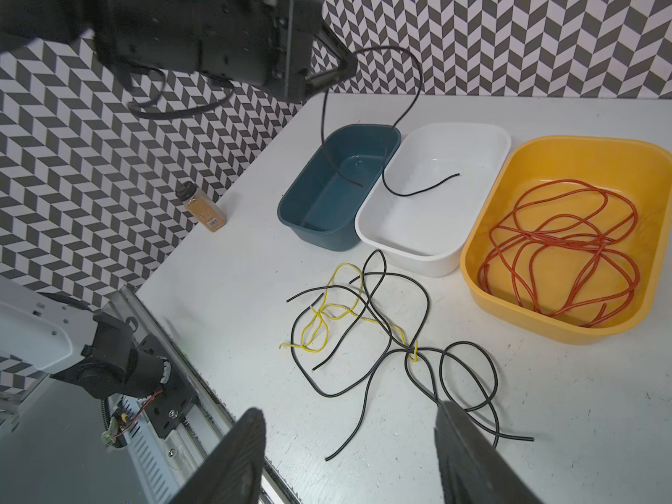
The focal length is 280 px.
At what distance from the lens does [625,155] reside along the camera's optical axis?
0.339 metres

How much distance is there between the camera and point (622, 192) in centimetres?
35.8

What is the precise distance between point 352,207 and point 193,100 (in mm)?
471

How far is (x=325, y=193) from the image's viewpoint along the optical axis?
0.602m

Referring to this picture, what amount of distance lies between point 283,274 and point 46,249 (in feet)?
1.604

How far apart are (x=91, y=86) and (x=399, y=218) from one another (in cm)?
63.2

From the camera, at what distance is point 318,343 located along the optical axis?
427mm

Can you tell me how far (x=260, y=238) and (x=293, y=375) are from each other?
298 mm

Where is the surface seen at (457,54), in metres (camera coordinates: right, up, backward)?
(0.243, 0.370, -0.570)

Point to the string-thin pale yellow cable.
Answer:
(320, 323)

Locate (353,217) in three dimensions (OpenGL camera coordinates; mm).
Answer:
(29, 49, -442)

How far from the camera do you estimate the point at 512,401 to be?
29.3 centimetres

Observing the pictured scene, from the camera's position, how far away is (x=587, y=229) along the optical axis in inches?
14.21

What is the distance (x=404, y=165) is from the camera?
507mm

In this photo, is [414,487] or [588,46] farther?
[588,46]

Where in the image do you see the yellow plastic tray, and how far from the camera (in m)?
[589,143], 0.357 m

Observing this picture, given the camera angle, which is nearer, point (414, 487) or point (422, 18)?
point (414, 487)

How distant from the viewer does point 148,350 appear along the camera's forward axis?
526 mm

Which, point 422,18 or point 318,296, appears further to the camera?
point 422,18
